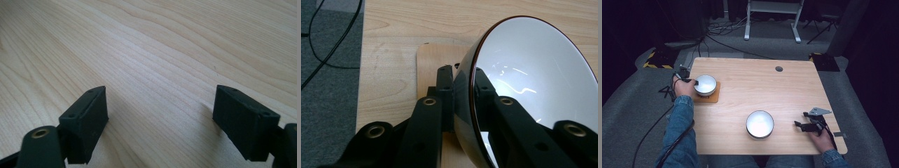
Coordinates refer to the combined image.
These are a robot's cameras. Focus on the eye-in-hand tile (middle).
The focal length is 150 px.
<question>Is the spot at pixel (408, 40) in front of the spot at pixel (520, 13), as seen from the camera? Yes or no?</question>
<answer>yes</answer>
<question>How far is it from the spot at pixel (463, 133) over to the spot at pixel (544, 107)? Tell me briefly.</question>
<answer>11.8 centimeters or so.</answer>
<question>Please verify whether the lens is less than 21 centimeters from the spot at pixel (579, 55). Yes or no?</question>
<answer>yes</answer>
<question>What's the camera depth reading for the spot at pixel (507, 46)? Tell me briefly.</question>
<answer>13.8 centimeters.</answer>
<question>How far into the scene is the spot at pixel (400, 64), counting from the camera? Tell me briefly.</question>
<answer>Estimated at 15.1 centimeters.</answer>
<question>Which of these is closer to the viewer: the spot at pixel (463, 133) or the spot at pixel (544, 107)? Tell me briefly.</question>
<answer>Should be the spot at pixel (463, 133).</answer>
